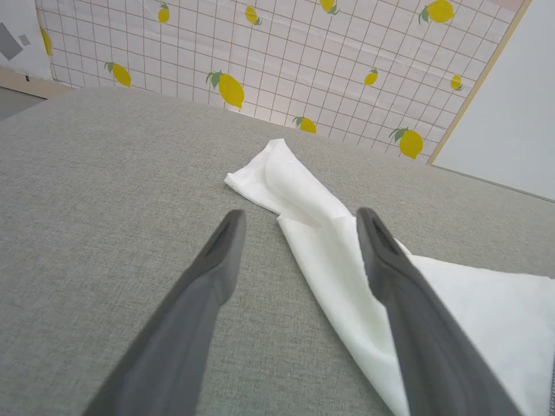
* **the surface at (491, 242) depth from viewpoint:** 25.9 centimeters
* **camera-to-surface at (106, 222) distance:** 18.9 centimeters
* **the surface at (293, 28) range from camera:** 70.7 centimeters
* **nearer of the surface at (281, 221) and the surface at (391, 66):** the surface at (281, 221)
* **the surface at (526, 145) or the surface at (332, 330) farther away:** the surface at (526, 145)
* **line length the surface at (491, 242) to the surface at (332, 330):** 20.4 centimeters
